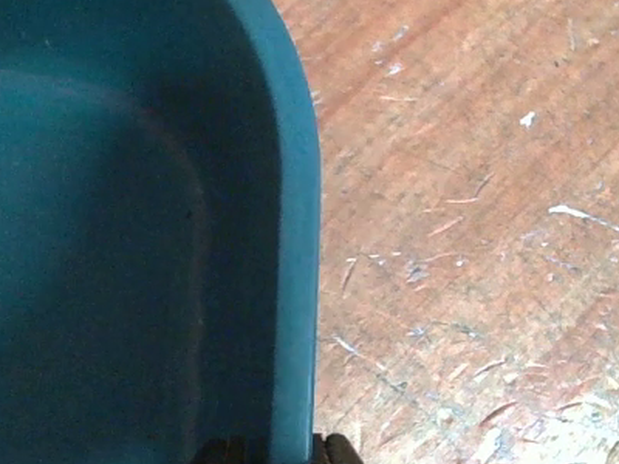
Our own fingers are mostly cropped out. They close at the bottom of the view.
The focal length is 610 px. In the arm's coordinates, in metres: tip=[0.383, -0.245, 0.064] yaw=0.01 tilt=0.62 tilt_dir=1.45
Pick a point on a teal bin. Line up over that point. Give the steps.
Teal bin: pixel (290, 228)
Where the gripper would land: (273, 462)
Error right in the picture ~ 0.001 m
Error up in the picture ~ 0.035 m
Picture right, in the arm's axes = (cos(yaw), sin(yaw)) = (cos(0.01), sin(0.01)) = (1.000, 0.010)
Picture up, in the arm's axes = (-sin(yaw), cos(yaw)) = (-0.010, 1.000)
Move = error right * picture right + error up * picture up = 0.001 * (1.000, 0.010) + 0.035 * (-0.010, 1.000) = (0.001, 0.035) m
Target = tip + move = (0.383, -0.245) + (0.001, 0.035) = (0.384, -0.210) m
Distance to move = sqrt(0.001**2 + 0.035**2) = 0.035 m
Lined up before moving (within 0.02 m)? 0.035 >= 0.02, so no
